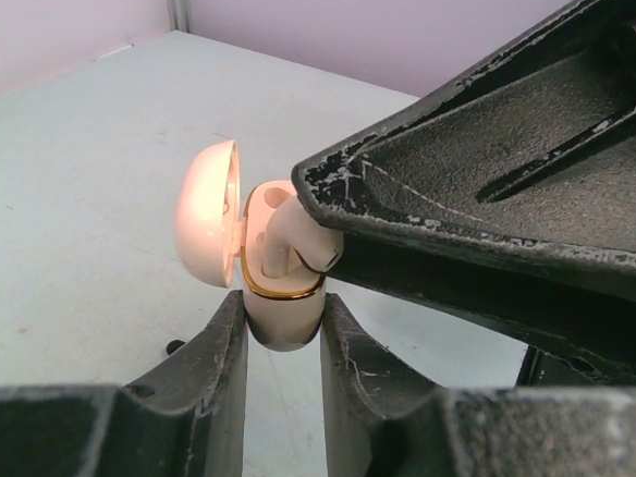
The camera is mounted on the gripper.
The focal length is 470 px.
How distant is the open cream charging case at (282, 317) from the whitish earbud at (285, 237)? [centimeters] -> About 2.1cm.
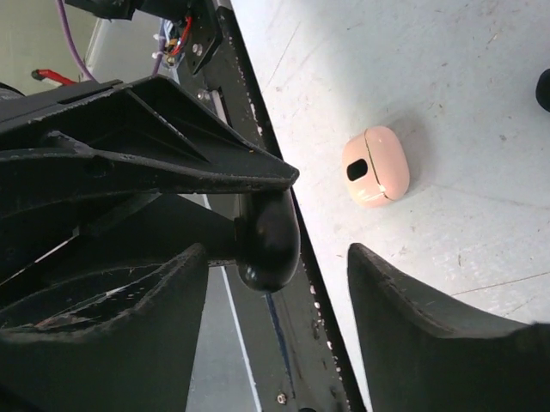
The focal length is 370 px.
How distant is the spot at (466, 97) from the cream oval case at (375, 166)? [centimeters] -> About 6.7cm.
